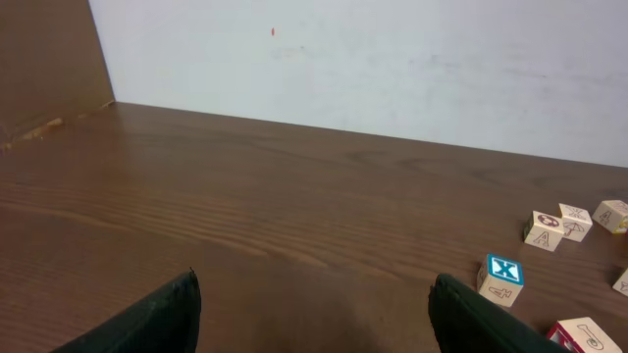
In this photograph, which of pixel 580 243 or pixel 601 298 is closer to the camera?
pixel 601 298

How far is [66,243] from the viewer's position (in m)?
0.327

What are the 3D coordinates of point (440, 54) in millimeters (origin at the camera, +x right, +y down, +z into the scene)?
(200, -198, 511)

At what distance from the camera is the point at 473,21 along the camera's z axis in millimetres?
480

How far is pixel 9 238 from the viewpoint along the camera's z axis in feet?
1.078

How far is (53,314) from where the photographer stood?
259 mm

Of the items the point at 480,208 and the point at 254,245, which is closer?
the point at 254,245

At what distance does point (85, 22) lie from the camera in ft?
1.843

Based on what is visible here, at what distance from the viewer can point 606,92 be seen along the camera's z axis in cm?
49.3

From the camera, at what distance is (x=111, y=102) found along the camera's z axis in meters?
0.650

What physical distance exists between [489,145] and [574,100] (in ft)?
0.457

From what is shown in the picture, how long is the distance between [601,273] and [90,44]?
0.834 m

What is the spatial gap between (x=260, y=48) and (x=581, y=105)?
21.26 inches

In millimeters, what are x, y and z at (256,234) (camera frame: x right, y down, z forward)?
(-66, 64, 355)

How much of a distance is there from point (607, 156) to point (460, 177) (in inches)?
11.23

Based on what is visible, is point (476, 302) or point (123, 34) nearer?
point (476, 302)

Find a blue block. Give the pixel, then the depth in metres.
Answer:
(503, 270), 0.289 metres

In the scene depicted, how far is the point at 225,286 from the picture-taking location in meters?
0.294
